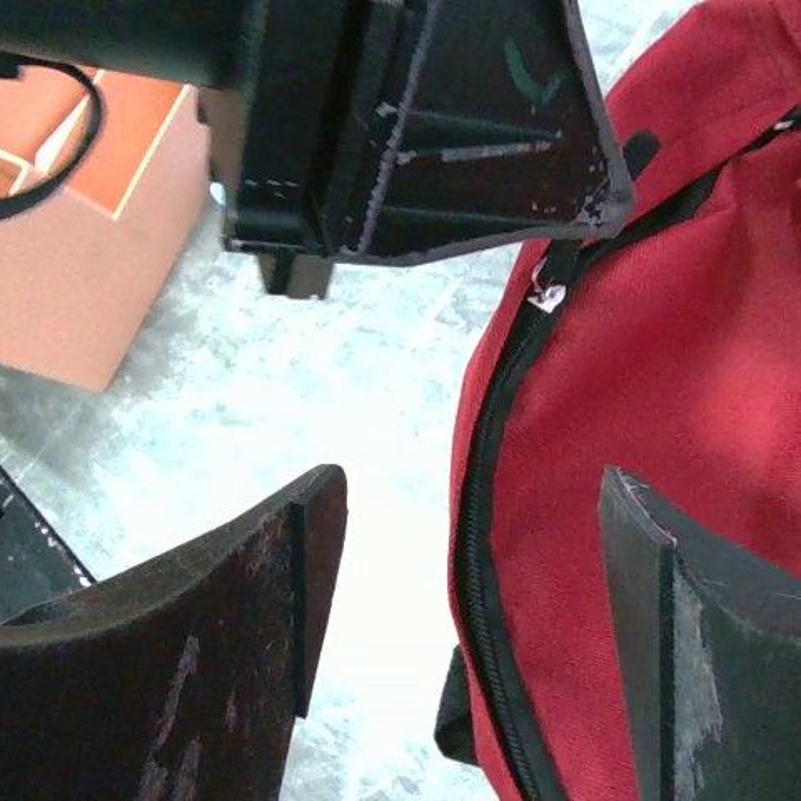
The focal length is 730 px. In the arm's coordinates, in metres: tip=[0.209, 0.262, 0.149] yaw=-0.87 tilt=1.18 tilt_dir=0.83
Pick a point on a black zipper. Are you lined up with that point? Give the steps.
Black zipper: pixel (489, 418)
Where the gripper would land if lowered vertically: (565, 531)
Gap right in the image ≈ -0.015 m
Gap up in the image ≈ 0.031 m
Image right, in the arm's axes = (cos(yaw), sin(yaw)) = (cos(-0.87), sin(-0.87)) = (0.645, -0.764)
Image up, in the arm's axes = (-sin(yaw), cos(yaw)) = (0.764, 0.645)
Move = gap right · image right + gap up · image up = -0.015 · (0.645, -0.764) + 0.031 · (0.764, 0.645) = (0.014, 0.031) m
Goal = tip + move = (0.209, 0.262) + (0.014, 0.031) = (0.223, 0.293) m
Distance to move = √(0.014² + 0.031²) = 0.034 m
Lined up (within 0.02 m)? 0.034 ≥ 0.02, so no
